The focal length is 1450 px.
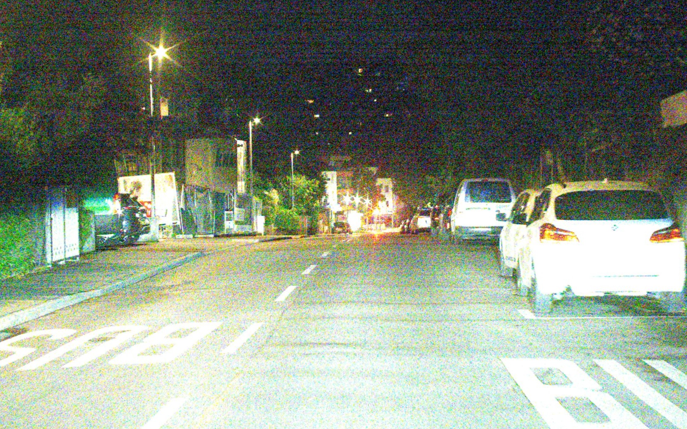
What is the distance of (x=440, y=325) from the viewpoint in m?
15.4

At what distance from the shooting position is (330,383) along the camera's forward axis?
10796mm

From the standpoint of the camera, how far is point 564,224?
1693 centimetres

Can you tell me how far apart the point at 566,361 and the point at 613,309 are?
208 inches

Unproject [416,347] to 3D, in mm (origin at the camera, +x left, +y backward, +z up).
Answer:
(-662, -13226, -1206)

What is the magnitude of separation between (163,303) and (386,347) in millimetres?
6779

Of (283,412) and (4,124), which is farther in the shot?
(4,124)

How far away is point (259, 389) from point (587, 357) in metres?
3.39

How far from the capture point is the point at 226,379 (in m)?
11.3

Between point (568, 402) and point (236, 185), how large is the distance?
5975 cm

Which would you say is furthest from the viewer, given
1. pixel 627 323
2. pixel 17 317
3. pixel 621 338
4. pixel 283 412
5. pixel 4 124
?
pixel 4 124

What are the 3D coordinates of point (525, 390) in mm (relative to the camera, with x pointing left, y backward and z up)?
(-1323, -10559, -1268)

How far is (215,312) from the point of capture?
17.7 m

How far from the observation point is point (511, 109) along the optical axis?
55729mm

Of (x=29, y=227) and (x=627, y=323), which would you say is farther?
(x=29, y=227)

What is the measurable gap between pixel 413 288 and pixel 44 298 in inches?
203

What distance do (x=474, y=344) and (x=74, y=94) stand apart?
16392mm

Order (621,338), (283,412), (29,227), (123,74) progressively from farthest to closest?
(123,74) → (29,227) → (621,338) → (283,412)

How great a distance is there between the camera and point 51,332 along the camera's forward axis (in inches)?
643

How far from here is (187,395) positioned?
10.4 meters

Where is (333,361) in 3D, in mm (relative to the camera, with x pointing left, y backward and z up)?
(84, -12149, -1222)

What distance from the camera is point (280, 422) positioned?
9028mm
